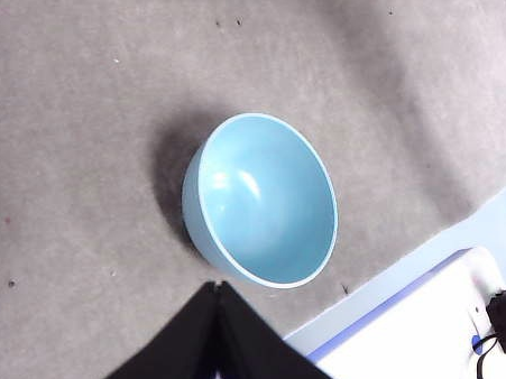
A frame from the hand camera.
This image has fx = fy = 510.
Operator: Are my fingertips within 48 centimetres of the blue bowl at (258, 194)?
1) Yes
2) No
Robot: 1) Yes
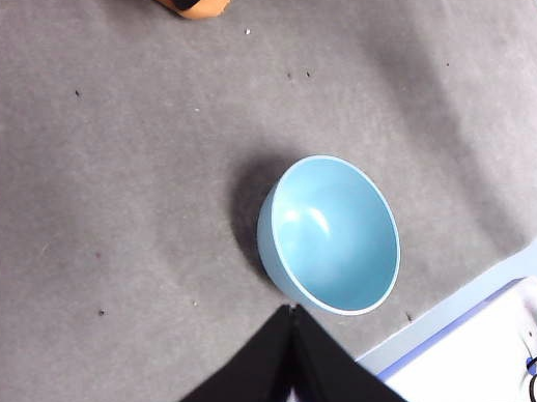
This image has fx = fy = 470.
Operator: Are my fingertips within 11 centimetres of the blue bowl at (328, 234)?
1) Yes
2) No
Robot: 2) No
